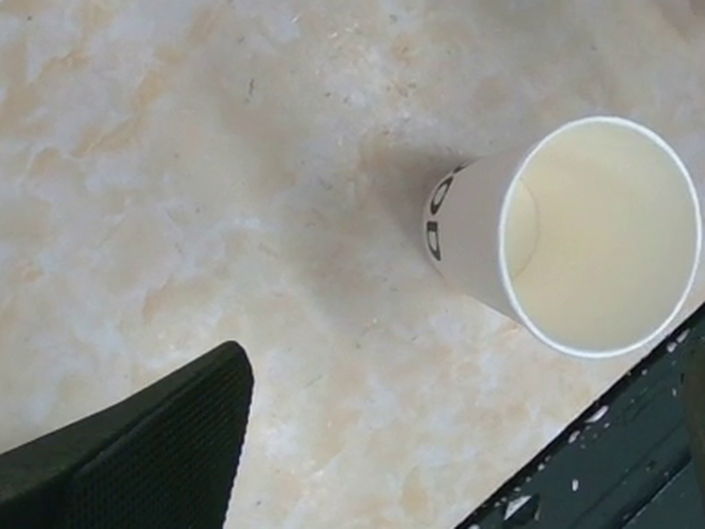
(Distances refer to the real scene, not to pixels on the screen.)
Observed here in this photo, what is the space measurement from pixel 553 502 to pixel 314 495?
12.9 cm

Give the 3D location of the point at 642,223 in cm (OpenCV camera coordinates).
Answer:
(11.9, -1.7, 30.8)

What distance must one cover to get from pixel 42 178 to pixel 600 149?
0.221 meters

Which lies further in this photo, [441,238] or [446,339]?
[446,339]

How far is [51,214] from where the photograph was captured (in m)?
0.332

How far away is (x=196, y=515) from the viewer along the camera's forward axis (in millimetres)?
123

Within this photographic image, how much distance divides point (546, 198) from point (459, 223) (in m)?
0.082

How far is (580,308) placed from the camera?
0.315 meters

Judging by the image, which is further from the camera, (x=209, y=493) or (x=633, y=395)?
(x=633, y=395)

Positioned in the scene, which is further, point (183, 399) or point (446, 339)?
point (446, 339)

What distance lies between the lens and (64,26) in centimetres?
32.7

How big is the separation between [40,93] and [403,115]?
0.495 ft

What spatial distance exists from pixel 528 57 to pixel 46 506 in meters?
0.346

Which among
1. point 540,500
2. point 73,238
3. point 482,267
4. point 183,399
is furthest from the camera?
point 540,500

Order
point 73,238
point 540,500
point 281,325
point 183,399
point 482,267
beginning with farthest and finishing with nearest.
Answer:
point 540,500
point 281,325
point 73,238
point 482,267
point 183,399

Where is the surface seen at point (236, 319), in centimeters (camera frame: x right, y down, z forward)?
(-4.9, 2.4, 35.5)

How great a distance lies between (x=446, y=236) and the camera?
0.331 meters

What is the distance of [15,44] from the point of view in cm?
32.3

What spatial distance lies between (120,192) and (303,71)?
0.093 m

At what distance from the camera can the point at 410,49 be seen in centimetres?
36.5

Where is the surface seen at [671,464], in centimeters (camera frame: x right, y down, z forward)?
(18.1, 11.4, 42.4)

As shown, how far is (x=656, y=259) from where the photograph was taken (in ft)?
0.984

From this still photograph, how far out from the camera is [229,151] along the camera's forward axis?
1.139ft
